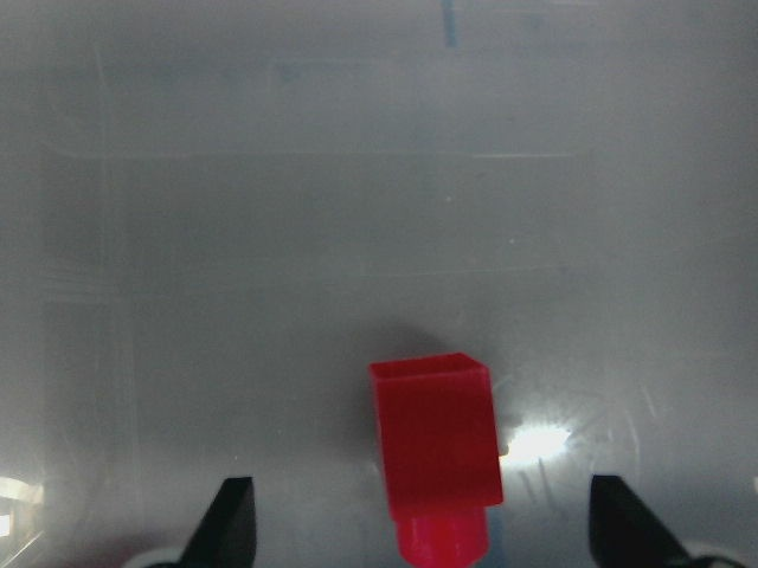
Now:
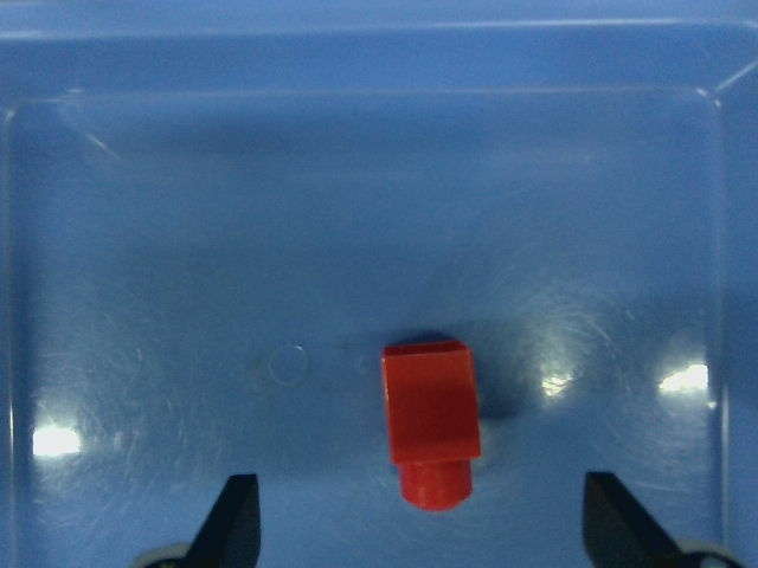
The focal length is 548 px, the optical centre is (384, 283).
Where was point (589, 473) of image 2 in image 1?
on the gripper
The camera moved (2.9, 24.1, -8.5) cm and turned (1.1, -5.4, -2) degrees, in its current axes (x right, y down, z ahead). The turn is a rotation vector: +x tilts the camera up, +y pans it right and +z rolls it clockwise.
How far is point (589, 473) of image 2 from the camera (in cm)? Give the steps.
In image 1: it moves with the camera, so can't triangulate
Depth by eye ≈ 14.3 cm
